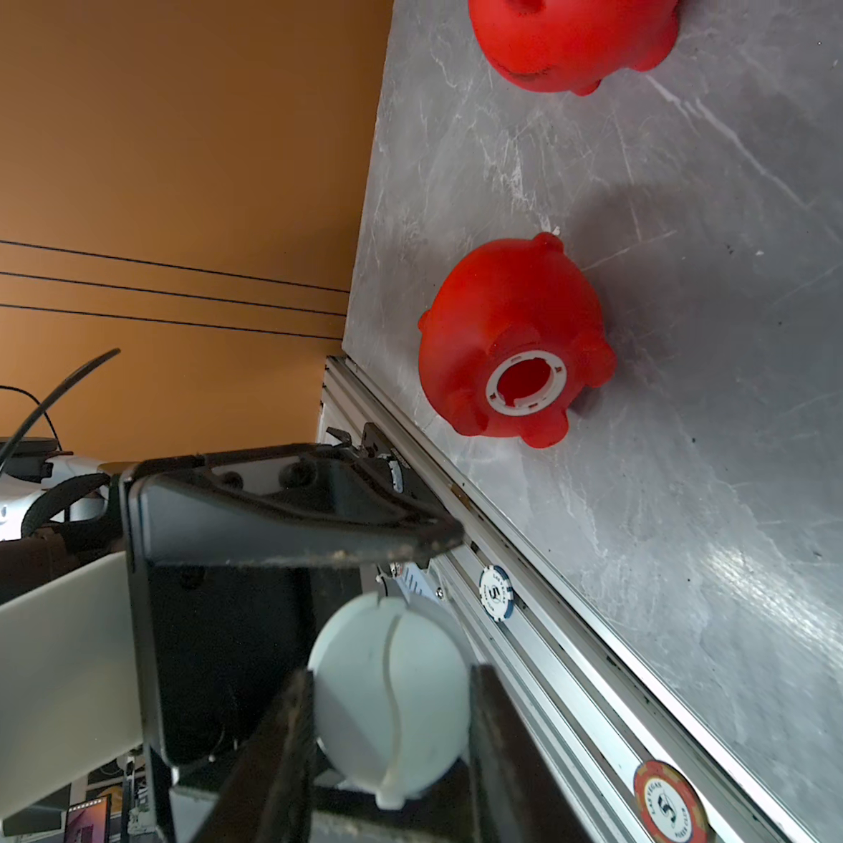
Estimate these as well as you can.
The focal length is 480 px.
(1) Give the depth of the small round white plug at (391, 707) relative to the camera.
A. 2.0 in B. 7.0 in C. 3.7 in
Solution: C.
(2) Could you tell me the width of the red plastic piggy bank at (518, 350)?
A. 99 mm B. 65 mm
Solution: A.
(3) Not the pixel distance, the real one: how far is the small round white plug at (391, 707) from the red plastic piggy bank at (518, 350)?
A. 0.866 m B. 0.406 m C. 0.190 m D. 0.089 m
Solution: C.
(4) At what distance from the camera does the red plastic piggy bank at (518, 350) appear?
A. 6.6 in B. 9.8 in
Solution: B.
